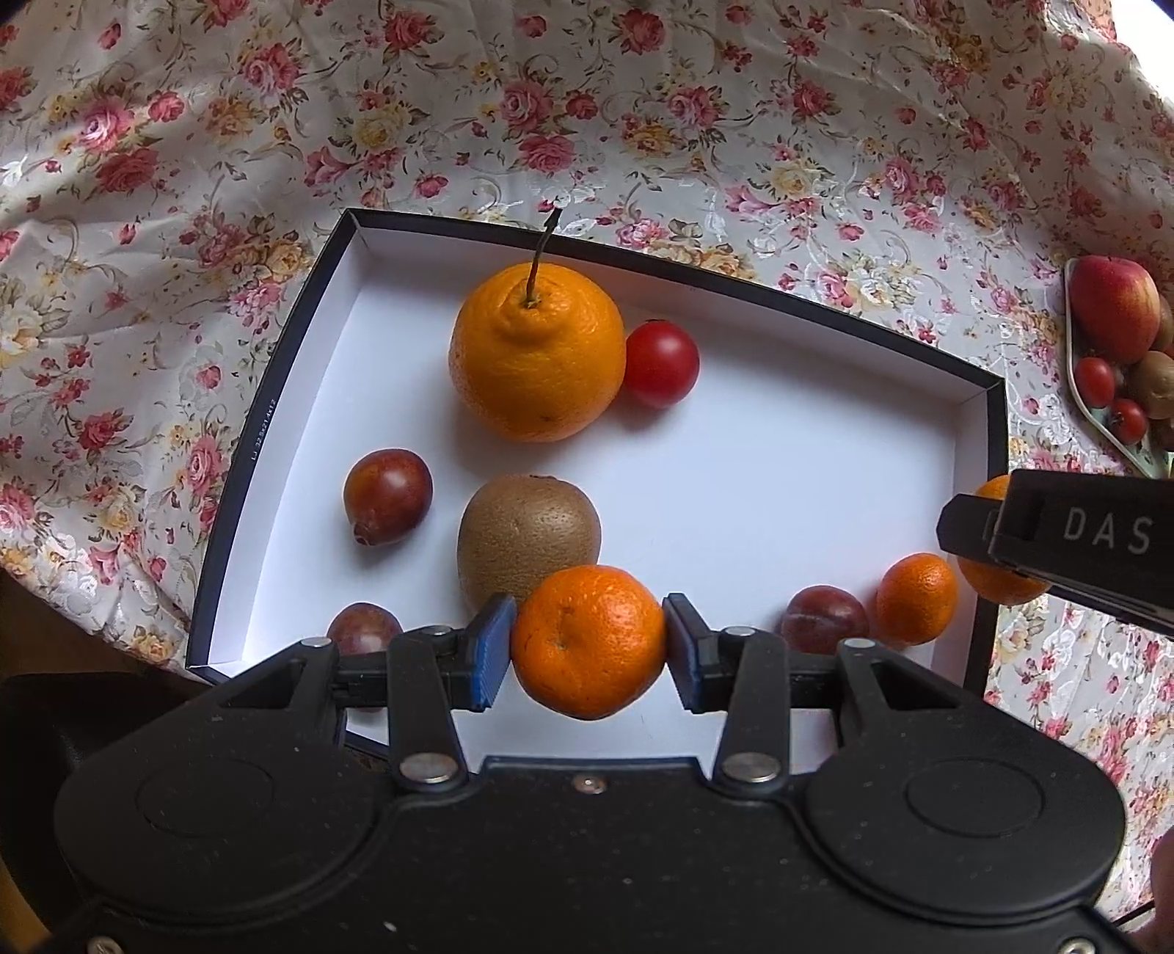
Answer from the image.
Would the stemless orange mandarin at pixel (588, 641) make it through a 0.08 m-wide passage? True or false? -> True.
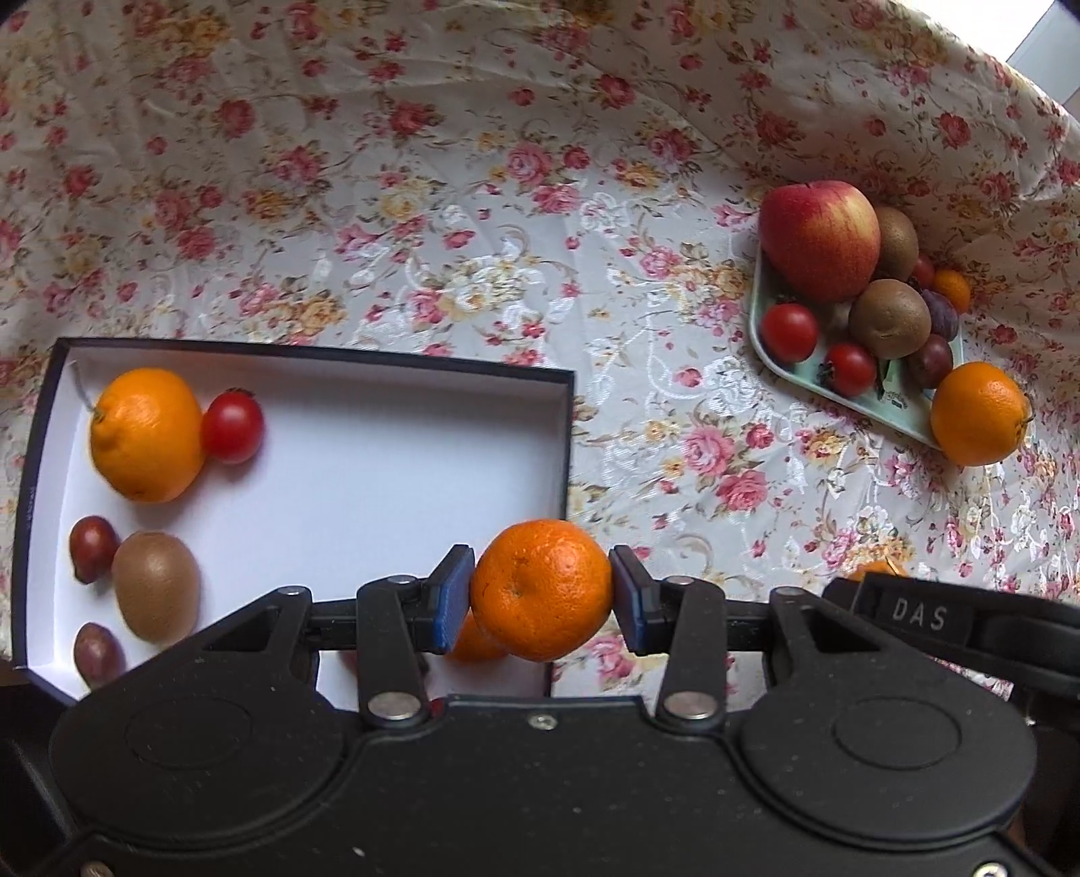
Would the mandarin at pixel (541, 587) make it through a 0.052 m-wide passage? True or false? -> True.
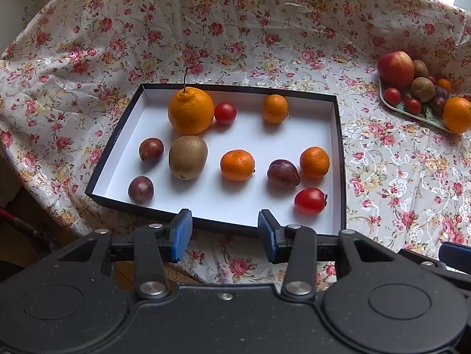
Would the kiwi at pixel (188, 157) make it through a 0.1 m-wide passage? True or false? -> True.
